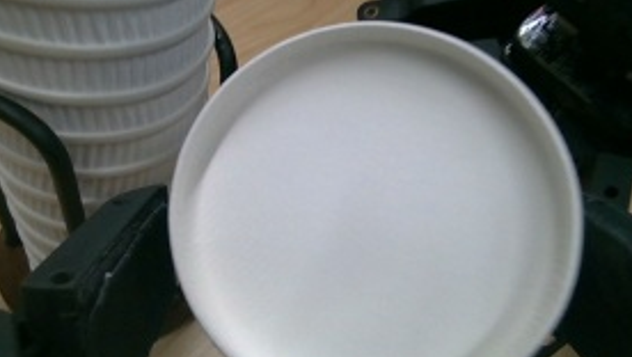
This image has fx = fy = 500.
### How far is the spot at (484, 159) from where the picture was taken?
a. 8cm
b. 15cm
a

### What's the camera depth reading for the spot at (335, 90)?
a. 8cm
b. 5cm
a

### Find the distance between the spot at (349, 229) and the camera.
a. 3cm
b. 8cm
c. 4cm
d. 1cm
b

